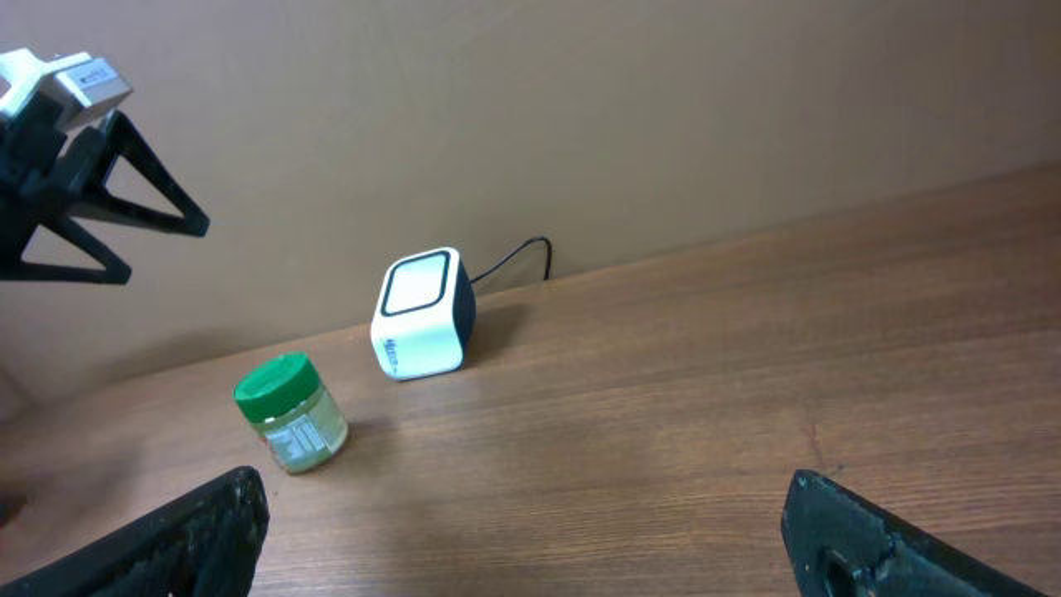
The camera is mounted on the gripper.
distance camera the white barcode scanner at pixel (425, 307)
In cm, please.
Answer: Roughly 52 cm
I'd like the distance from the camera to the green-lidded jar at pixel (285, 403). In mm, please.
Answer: Roughly 428 mm
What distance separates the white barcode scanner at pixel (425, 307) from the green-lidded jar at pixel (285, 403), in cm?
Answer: Roughly 15 cm
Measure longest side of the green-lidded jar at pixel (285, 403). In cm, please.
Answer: Roughly 10 cm
